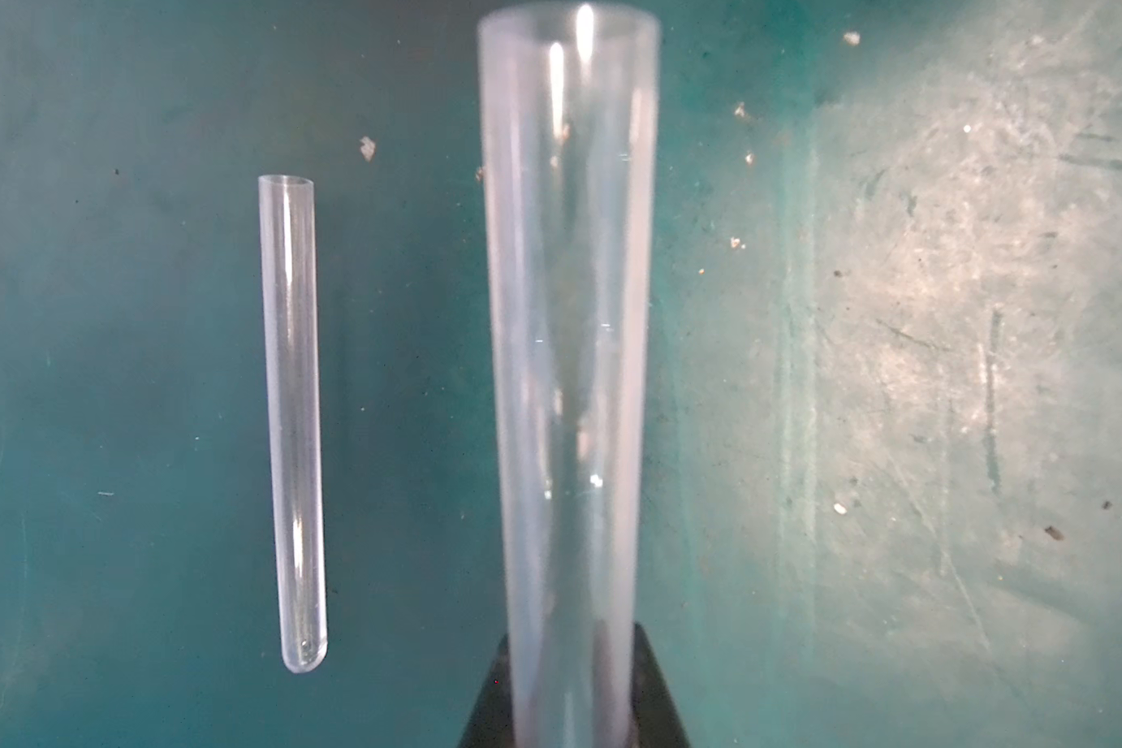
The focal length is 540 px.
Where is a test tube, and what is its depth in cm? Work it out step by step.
Location: (286, 212)
Endpoints: (285, 176), (304, 671)
Apparent span = √((304 − 285)² + (671 − 176)²) = 495 px
Real span ≈ 15.6 cm
Distance = focal length × real span / apparent span = 540 × 15.6 / 495 = 17.0 cm
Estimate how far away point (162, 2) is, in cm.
17.8
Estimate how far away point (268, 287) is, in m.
0.178
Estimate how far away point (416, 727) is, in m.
0.181
